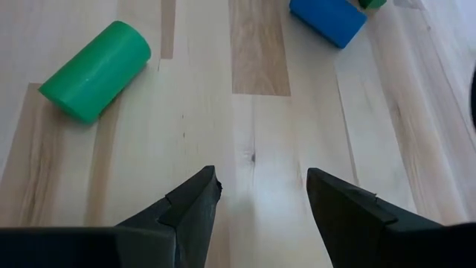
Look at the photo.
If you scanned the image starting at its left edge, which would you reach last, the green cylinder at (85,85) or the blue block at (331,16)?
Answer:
the blue block
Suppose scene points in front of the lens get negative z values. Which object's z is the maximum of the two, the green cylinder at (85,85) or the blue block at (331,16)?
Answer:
the green cylinder
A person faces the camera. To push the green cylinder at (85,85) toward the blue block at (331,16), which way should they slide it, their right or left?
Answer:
left
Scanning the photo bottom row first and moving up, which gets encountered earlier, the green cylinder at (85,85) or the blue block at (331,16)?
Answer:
the green cylinder
